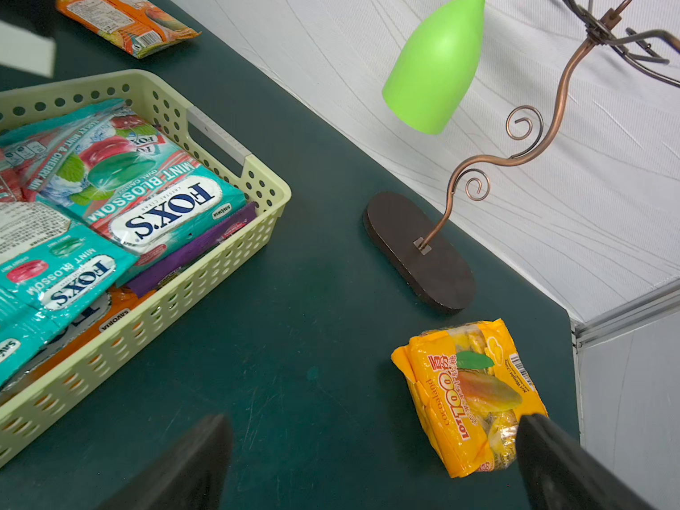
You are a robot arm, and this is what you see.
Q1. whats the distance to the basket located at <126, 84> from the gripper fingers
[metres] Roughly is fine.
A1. 0.41 m

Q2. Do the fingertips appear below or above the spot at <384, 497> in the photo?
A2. above

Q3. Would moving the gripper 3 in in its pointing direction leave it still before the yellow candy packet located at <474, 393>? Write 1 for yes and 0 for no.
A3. 1

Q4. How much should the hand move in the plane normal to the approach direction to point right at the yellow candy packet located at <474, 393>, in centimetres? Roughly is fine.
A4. 12 cm right; 19 cm down

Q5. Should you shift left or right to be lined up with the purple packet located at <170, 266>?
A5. left

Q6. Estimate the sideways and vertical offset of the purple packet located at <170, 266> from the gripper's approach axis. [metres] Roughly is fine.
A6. 0.19 m left; 0.04 m down

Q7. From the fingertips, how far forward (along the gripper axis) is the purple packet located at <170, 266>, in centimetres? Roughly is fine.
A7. 19 cm

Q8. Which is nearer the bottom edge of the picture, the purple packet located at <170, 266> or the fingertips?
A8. the fingertips

